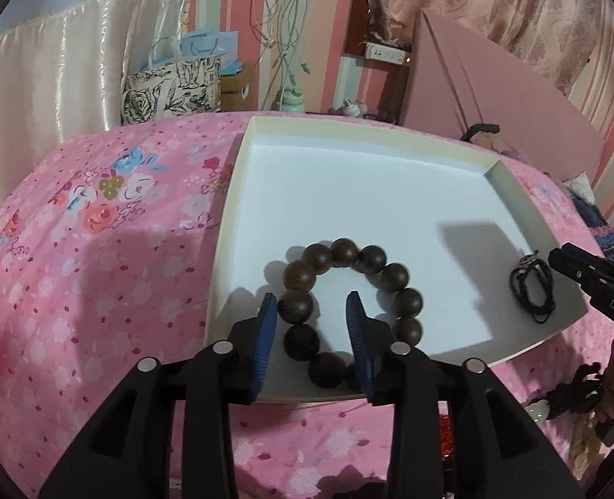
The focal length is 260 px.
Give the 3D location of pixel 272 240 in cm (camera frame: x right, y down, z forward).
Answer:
(-2.4, -0.6, 17.6)

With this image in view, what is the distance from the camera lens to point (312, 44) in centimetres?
66.7

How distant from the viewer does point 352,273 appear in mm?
167

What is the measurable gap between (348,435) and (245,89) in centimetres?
85.6

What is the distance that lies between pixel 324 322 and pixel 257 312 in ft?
0.130

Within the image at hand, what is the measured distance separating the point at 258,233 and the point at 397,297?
0.338ft

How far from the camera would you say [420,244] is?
7.50 inches

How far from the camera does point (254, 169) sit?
0.724ft

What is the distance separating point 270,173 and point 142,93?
44.0 cm

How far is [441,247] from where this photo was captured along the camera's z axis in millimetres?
192

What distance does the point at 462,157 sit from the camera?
0.265 meters

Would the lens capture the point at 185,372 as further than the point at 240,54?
No

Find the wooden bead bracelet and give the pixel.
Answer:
[394, 277]

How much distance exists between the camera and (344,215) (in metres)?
0.199

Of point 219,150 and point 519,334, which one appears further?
point 219,150

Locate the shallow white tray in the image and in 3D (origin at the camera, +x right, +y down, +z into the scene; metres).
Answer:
(352, 181), at (0.042, -0.063, 0.228)

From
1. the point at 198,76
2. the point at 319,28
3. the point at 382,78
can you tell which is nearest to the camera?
the point at 198,76

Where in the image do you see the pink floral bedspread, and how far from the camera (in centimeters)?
(104,263), 14.2 centimeters

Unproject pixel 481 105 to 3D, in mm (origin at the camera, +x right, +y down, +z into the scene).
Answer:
(697, -563, 721)

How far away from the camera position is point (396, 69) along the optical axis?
73.9 cm
